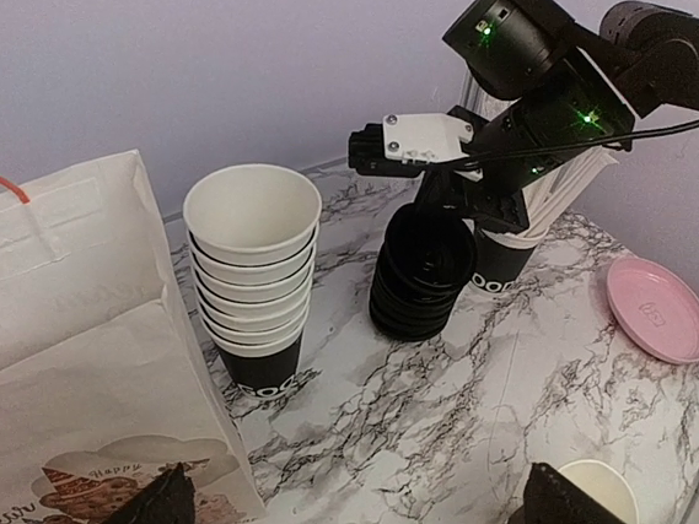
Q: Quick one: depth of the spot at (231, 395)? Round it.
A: about 0.38 m
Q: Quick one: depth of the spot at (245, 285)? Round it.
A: about 0.25 m
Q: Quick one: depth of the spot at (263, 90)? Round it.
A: about 0.57 m
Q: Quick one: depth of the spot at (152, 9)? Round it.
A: about 0.40 m
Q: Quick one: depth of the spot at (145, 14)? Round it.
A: about 0.40 m
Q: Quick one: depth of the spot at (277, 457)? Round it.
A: about 0.34 m
